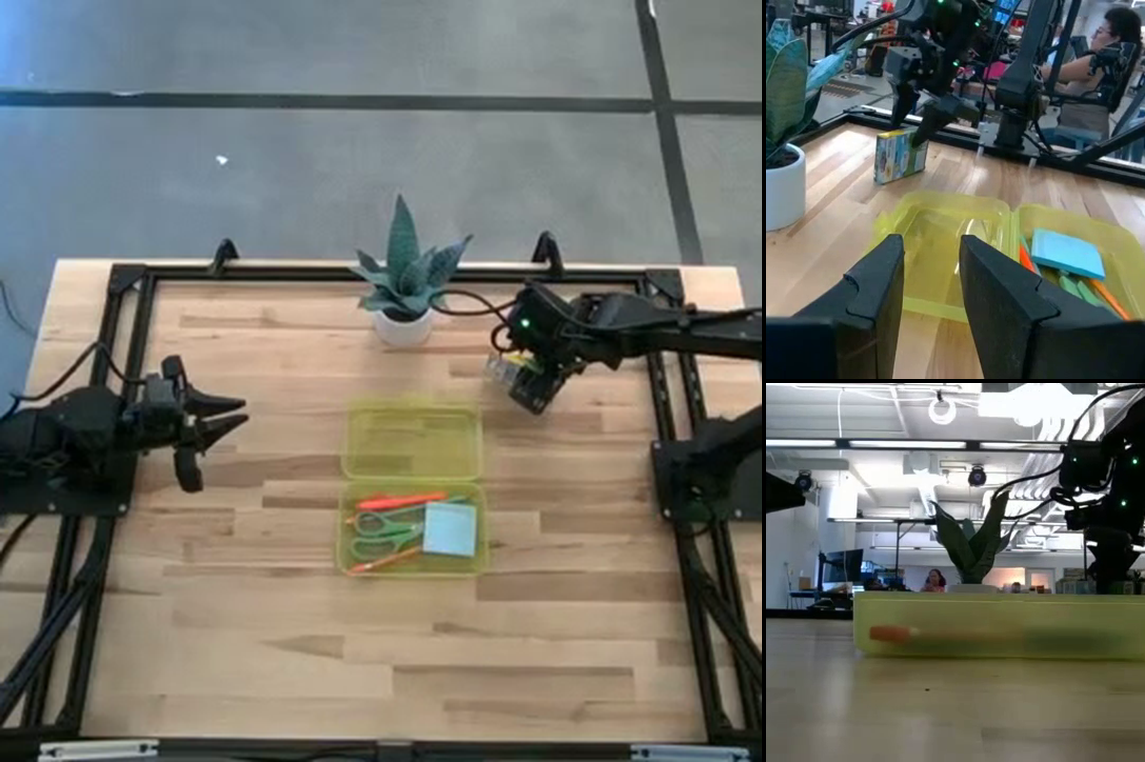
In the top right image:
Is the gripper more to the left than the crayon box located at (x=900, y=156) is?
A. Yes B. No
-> B.
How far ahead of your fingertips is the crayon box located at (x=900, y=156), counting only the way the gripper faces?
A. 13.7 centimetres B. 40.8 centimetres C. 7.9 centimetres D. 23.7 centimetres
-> B.
